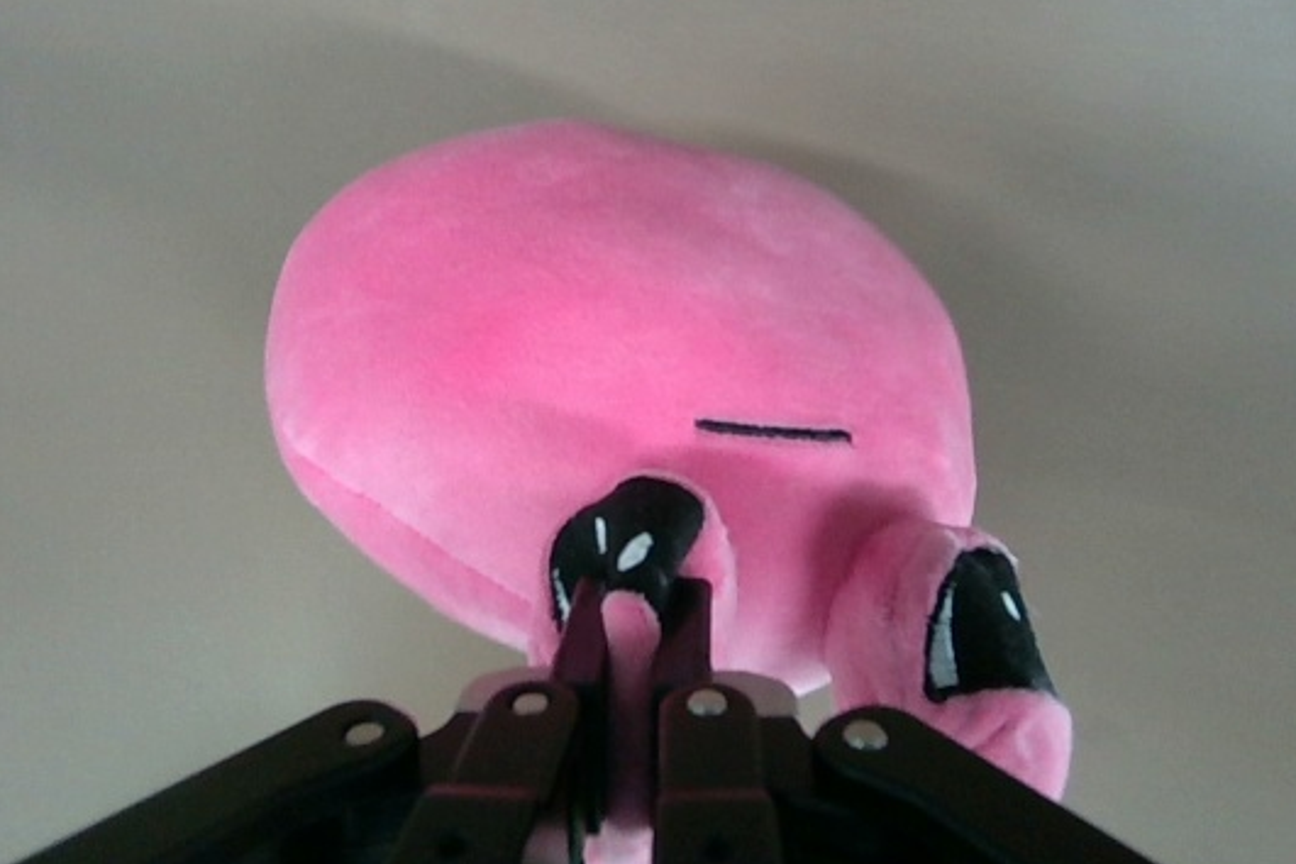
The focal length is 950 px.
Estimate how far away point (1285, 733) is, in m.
0.51
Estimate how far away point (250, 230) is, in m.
0.41
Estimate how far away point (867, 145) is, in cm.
39.4
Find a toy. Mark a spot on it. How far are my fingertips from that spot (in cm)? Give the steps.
Where the fingertips would meet: pixel (641, 668), depth ≈ 16.4 cm
Toy: pixel (572, 350), depth ≈ 18.5 cm
Forward = object depth − fingertip depth = 18.5 − 16.4 = 2.1 cm
Right of the fingertips ≈ -1.5 cm
Down from the fingertips ≈ -5.5 cm
Distance = √(forward² + right² + down²) = √(2.1² + (-1.5)² + (-5.5)²) = 6.1 cm
